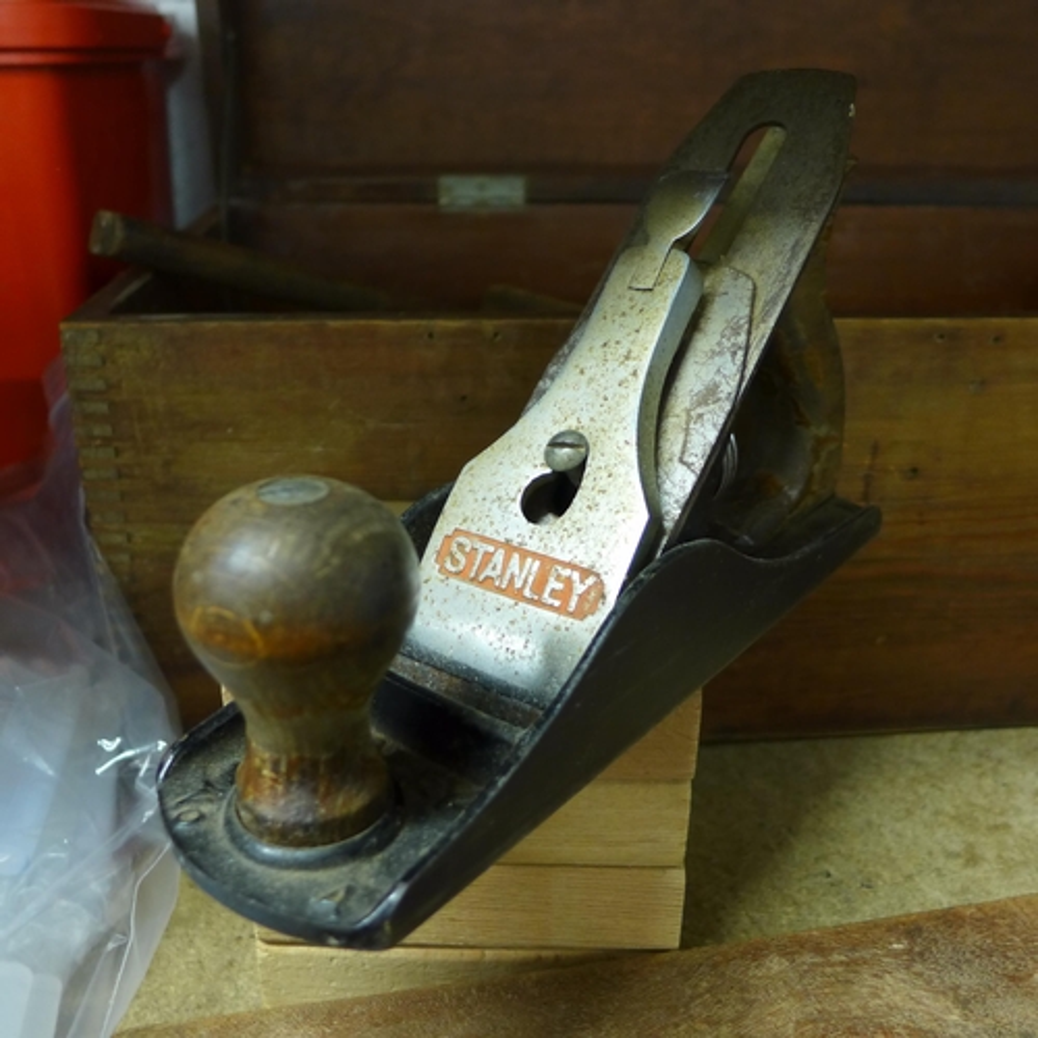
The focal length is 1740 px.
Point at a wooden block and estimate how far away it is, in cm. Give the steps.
Pixel: (559, 908)
Opposite edges: (260, 933), (684, 899)
Size in the image = sqrt((684 - 260)^2 + (933 - 899)^2) = 425 px
Physical size ≈ 9.8 cm
Distance = focal length * physical size / size in the image = 1740 * 9.8 / 425 = 40.1 cm
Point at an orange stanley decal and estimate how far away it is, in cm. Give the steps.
Pixel: (520, 574)
Opposite edges: (441, 549), (601, 601)
Size in the image = sqrt((601 - 441)^2 + (601 - 549)^2) = 168 px
Physical size ≈ 3.5 cm
Distance = focal length * physical size / size in the image = 1740 * 3.5 / 168 = 36.2 cm
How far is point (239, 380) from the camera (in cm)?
44.6
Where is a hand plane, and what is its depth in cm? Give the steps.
Pixel: (534, 557)
Opposite edges: (223, 899), (852, 84)
Size in the image = sqrt((852 - 223)^2 + (899 - 84)^2) = 1029 px
Physical size ≈ 21.5 cm
Distance = focal length * physical size / size in the image = 1740 * 21.5 / 1029 = 36.4 cm
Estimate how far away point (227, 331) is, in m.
0.438
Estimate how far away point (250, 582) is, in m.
0.291
